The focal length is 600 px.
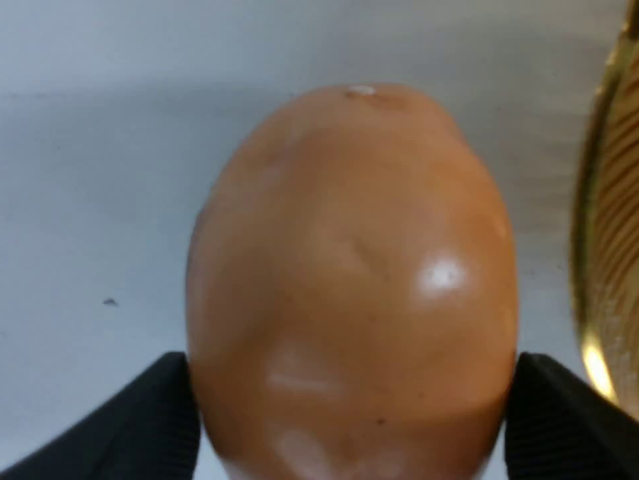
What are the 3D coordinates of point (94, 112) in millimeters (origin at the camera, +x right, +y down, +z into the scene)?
(-52, -29, 141)

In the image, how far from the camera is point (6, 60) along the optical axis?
13.8 centimetres

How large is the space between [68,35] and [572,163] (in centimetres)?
11.8

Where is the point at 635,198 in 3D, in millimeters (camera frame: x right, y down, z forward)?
(73, -10, 137)

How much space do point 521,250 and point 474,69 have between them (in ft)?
0.150

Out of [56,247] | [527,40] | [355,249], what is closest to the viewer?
[355,249]

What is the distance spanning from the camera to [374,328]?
0.284 ft

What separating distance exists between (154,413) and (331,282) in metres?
0.036

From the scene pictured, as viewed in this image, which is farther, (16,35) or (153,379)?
(16,35)

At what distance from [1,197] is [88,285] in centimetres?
2.9

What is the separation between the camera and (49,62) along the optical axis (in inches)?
5.44

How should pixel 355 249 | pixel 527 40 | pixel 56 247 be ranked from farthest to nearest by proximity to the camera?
pixel 56 247 → pixel 527 40 → pixel 355 249

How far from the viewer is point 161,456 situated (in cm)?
9.8

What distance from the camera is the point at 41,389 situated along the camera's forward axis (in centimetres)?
17.0

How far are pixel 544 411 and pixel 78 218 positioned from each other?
11.5 centimetres

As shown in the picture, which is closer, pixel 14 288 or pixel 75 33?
pixel 75 33

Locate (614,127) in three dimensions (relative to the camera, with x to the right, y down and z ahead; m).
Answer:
(0.066, -0.025, 0.132)

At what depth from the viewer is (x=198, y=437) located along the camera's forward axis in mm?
119

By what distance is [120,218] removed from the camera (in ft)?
0.493

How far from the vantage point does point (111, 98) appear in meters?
0.140

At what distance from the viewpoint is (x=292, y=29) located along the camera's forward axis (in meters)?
0.133

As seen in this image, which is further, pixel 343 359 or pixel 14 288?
pixel 14 288
